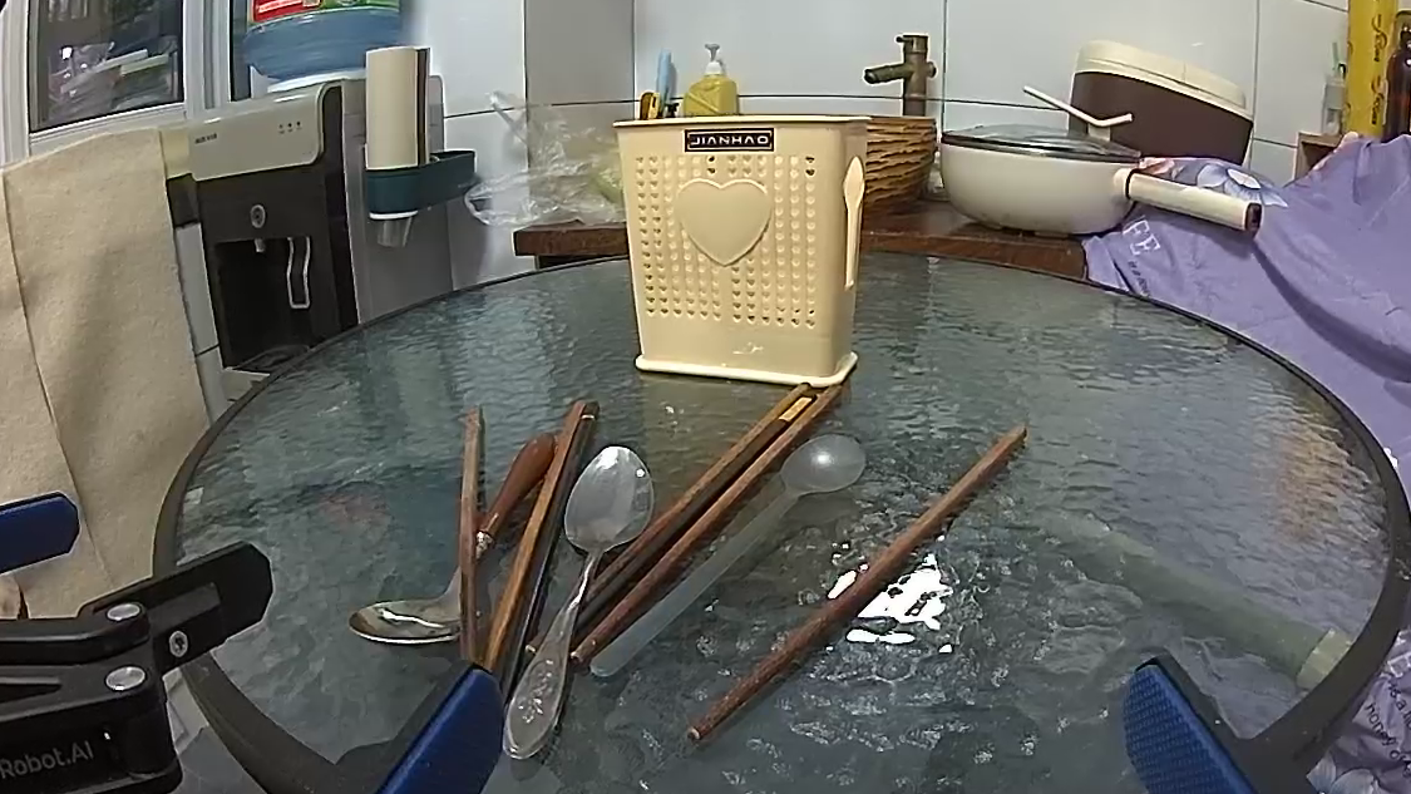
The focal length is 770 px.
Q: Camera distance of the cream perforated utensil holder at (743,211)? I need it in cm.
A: About 41.8 centimetres from the camera.
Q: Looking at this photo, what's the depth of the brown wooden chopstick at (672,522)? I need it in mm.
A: Maybe 303 millimetres.
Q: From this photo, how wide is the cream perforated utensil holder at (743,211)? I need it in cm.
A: About 13.6 centimetres, judging by the image.
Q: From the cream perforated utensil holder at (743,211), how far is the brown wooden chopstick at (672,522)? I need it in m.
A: Best guess: 0.199 metres.
